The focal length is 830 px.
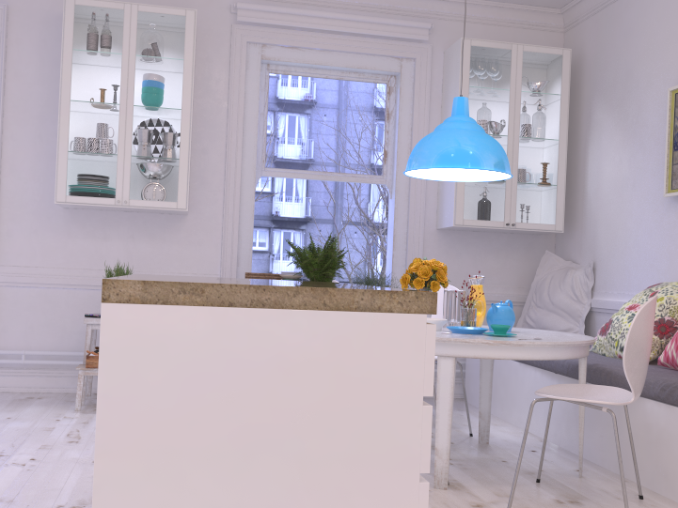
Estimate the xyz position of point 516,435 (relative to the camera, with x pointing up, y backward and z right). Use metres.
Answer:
(-1.03, -4.70, 1.01)

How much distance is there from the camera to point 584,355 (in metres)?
3.64

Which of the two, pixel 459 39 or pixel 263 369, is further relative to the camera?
pixel 459 39

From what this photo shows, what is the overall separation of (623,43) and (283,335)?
457 centimetres

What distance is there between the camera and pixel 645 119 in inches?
202

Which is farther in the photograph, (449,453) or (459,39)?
(459,39)

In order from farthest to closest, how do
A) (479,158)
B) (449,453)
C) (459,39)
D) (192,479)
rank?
(459,39) > (479,158) > (449,453) > (192,479)

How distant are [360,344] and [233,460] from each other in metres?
0.33

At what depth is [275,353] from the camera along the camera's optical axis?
5.32 feet

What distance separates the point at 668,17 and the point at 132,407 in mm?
4452

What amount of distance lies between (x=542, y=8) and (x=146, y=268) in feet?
11.4

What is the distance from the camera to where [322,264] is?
17.6ft

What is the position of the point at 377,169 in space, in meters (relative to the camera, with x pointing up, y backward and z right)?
(0.63, -6.20, 0.29)

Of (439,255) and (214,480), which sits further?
(439,255)

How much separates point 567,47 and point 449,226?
1.72 metres

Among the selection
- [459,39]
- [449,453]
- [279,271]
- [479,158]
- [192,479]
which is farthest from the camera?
[279,271]

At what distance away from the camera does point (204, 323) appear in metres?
1.60

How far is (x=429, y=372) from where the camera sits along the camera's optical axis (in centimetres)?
168

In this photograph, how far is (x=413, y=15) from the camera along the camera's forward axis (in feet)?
20.1

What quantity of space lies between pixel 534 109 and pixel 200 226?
248 cm

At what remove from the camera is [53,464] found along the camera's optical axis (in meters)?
3.58

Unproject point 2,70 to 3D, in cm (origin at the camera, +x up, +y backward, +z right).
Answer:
(120, -555, -221)

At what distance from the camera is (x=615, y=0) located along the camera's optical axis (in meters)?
5.58
